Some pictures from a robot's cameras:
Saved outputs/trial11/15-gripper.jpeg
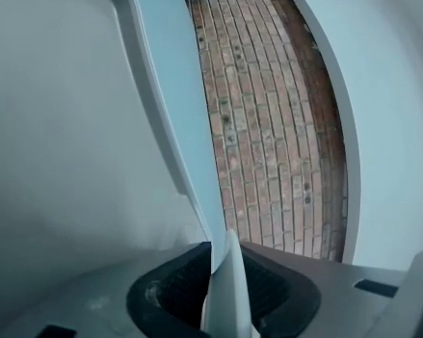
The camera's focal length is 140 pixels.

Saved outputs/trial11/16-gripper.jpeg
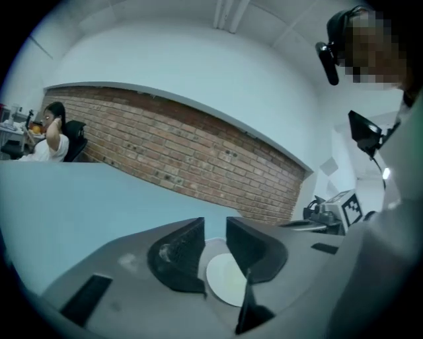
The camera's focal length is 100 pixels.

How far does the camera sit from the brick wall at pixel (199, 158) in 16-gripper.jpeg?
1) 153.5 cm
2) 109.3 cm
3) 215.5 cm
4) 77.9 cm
4
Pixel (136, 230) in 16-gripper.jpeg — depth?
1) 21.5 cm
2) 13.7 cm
1
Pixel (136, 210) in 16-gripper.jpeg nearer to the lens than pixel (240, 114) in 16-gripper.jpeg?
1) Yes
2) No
1
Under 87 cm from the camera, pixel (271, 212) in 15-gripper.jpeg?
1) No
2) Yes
2
